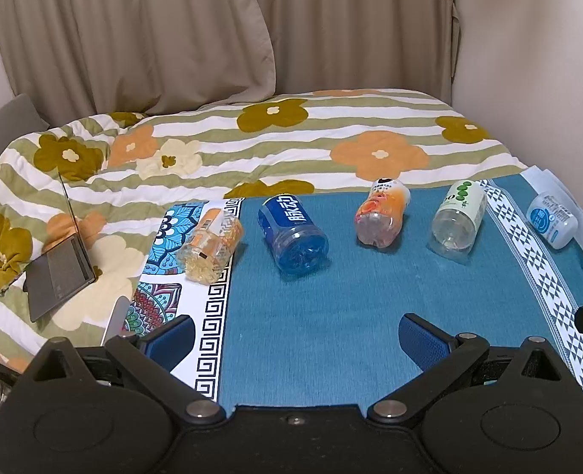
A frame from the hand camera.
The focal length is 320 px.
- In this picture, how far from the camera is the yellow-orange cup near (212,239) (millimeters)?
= 365
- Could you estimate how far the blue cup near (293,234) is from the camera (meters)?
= 0.350
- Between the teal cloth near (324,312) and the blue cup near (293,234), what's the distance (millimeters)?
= 93
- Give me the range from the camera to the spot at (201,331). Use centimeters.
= 33.7
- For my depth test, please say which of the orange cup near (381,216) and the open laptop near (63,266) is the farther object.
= open laptop
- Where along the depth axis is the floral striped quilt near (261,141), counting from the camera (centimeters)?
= 100.9
